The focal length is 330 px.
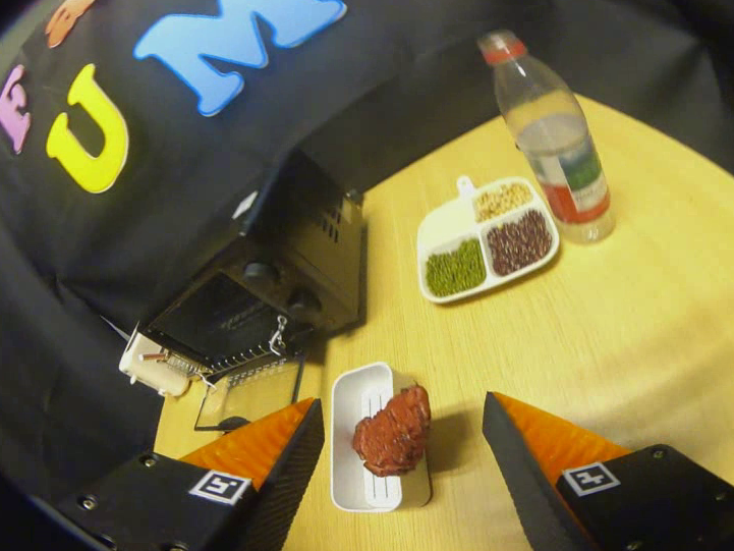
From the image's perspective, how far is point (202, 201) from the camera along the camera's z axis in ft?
1.97

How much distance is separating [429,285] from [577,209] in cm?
17.5

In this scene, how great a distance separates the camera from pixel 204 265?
1.055ft

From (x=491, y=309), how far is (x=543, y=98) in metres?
0.21

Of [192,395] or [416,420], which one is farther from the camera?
[192,395]

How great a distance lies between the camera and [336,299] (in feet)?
1.20

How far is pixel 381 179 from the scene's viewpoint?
0.56 meters

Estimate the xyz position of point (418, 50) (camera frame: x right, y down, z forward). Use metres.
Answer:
(0.070, -0.390, 0.380)

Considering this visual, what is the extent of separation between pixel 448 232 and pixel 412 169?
0.24 m

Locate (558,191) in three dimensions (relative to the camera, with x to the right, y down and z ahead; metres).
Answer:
(0.146, -0.072, 0.211)

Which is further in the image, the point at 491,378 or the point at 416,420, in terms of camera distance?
the point at 491,378

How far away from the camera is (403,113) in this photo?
0.47 metres

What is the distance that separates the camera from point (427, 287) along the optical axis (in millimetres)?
337

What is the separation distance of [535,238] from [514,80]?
0.17m

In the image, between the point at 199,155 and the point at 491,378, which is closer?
the point at 491,378

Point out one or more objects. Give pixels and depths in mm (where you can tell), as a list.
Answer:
- oven (271, 282): 326 mm
- small white tray (363, 494): 232 mm
- wooden table (689, 319)
- plastic bottle (552, 146): 178 mm

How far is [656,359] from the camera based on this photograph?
6.07 inches

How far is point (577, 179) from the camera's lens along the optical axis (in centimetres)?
19.3
